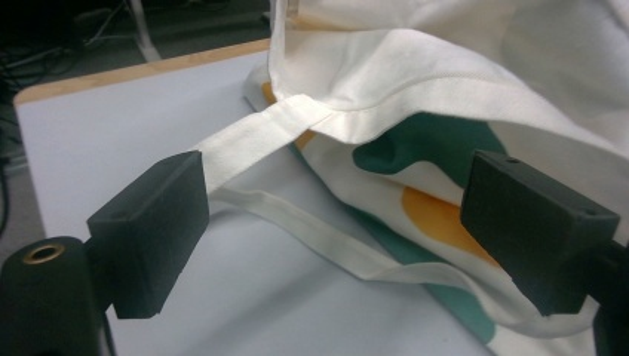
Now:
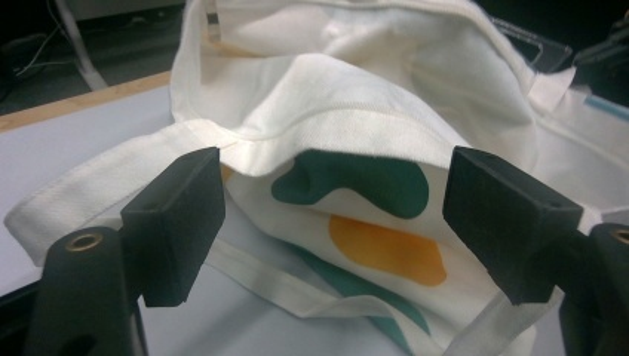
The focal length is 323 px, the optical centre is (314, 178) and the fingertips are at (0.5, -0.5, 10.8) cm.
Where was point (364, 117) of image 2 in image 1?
[474, 84]
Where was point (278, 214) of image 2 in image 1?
[354, 181]
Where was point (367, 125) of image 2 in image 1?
[479, 91]
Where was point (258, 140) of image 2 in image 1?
[353, 110]
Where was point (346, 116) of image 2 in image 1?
[455, 83]
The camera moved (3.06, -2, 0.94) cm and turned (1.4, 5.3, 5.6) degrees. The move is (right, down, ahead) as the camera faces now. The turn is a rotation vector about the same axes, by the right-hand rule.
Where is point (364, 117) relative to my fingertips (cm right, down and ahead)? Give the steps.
In image 1: (474, 84)
Lens distortion: small
Without the rotation = (474, 84) rotated by (-1.4, -5.3, -5.6) degrees = (428, 83)
Shift in x = 428 - 364 = 64 px
Pixels from centre = 428 - 314 = 114 px
Depth = (focal length * move right - pixels from centre * move ahead) / shift = (323 * 3.06 - 114 * 0.94) / 64 = (988.38 - 107.16) / 64 = 881.22 / 64 = 13.8 cm
Right of the camera = (x - centre x) * depth / focal length = (364 - 314) * 13.8 / 323 = 2.1 cm
Down from the camera = (y - centre y) * depth / focal length = (117 - 178) * 13.8 / 323 = -2.6 cm
Offset = (right, down, depth) - fingertips = (2.1, -2.6, 13.8) - (0.5, -0.5, 10.8) = (1.6, -2.1, 3.0) cm
Between the fingers? no
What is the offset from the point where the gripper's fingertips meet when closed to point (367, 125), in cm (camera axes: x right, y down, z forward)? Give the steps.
In image 1: (479, 91)
Lens distortion: small
Without the rotation = (479, 91) rotated by (-1.4, -5.3, -5.6) degrees = (434, 89)
Shift in x = 434 - 367 = 67 px
Pixels from centre = 434 - 314 = 120 px
Depth = (focal length * move right - pixels from centre * move ahead) / shift = (323 * 3.06 - 120 * 0.94) / 67 = (988.38 - 112.8) / 67 = 875.58 / 67 = 13.1 cm
Right of the camera = (x - centre x) * depth / focal length = (367 - 314) * 13.1 / 323 = 2.1 cm
Down from the camera = (y - centre y) * depth / focal length = (125 - 178) * 13.1 / 323 = -2.1 cm
Offset = (right, down, depth) - fingertips = (2.1, -2.1, 13.1) - (0.5, -0.5, 10.8) = (1.6, -1.6, 2.3) cm
Between the fingers? no
